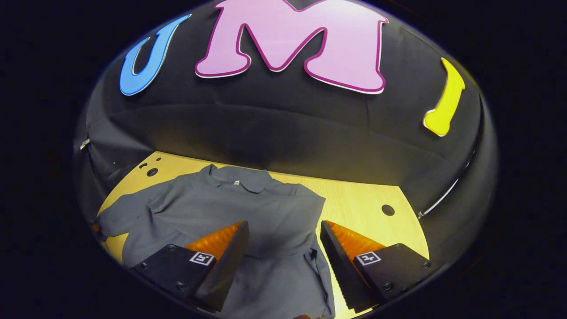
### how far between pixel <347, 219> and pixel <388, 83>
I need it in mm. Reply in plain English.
Around 377 mm.

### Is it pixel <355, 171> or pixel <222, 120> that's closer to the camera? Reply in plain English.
Pixel <222, 120>, I think.

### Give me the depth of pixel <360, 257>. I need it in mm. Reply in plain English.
Around 59 mm.

